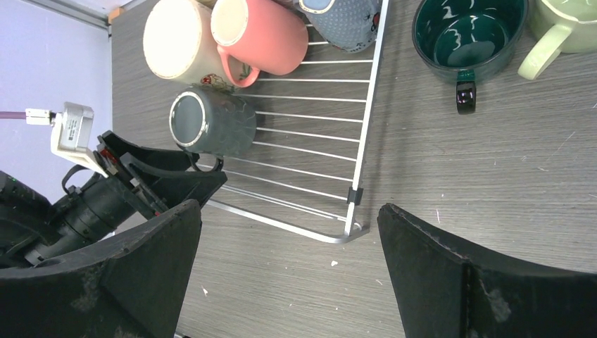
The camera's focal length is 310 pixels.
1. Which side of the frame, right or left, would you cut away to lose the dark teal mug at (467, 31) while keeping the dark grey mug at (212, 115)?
Right.
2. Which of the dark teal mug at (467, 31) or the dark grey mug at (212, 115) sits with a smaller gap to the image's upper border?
The dark teal mug.
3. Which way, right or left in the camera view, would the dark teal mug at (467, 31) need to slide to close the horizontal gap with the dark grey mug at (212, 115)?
Left.
